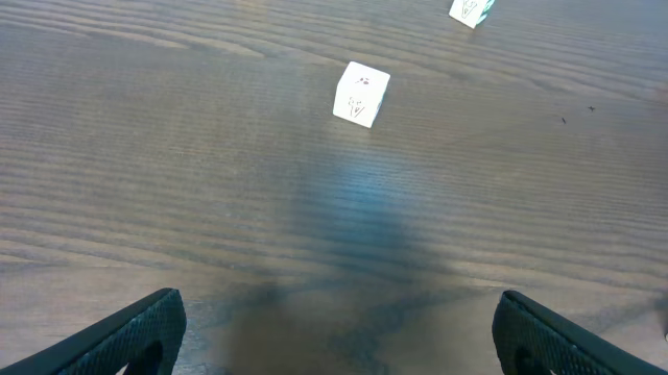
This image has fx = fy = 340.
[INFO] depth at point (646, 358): 19.0 cm.
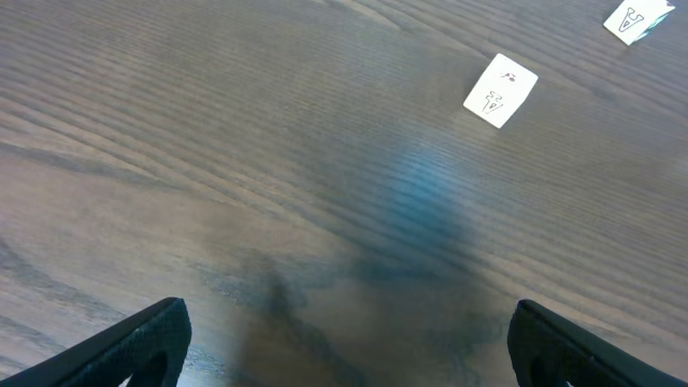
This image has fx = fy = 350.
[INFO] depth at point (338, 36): 25.7 cm.
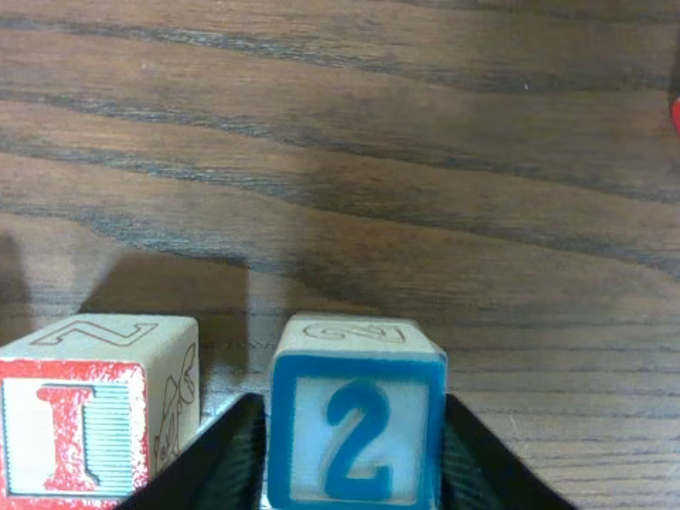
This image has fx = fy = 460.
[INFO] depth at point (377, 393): 7.7 cm.
